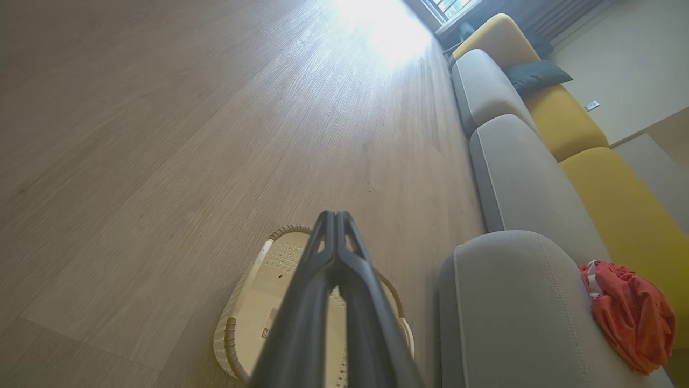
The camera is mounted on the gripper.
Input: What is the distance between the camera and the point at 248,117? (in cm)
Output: 69.3 centimetres.
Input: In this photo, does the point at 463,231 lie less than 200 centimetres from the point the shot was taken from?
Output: Yes.
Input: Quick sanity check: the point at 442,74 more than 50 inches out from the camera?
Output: Yes.
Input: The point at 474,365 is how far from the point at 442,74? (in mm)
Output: 2365 millimetres.
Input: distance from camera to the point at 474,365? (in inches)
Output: 21.8 inches.
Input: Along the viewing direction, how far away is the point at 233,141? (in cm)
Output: 62.8 centimetres.
